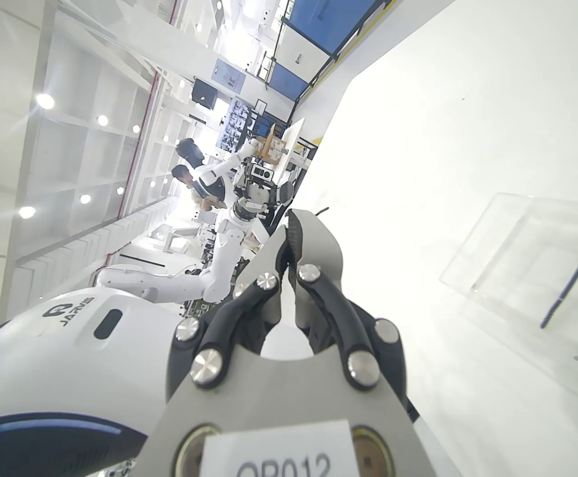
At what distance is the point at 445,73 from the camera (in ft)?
1.088

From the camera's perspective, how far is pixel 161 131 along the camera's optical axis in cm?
457.5

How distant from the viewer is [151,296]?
600 mm

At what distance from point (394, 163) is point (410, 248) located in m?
0.173

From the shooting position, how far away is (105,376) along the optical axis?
0.313m

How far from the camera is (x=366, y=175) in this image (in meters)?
0.445

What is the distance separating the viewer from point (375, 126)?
1.556 ft

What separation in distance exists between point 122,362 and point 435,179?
0.577 meters

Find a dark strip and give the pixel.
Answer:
(557, 301)

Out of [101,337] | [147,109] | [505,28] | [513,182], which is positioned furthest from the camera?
[147,109]

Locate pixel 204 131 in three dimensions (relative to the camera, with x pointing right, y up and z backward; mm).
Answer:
(-2281, 2106, -4600)

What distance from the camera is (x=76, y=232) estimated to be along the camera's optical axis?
3498mm

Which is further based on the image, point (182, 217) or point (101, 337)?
point (182, 217)

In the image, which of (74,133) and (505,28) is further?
(74,133)

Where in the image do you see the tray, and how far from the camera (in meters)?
(510, 254), 0.188 meters

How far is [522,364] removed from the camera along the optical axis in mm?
154

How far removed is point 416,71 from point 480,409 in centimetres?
52.0

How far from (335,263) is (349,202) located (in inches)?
15.50

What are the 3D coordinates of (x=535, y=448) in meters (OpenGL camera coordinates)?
(0.158, -0.154, -0.133)
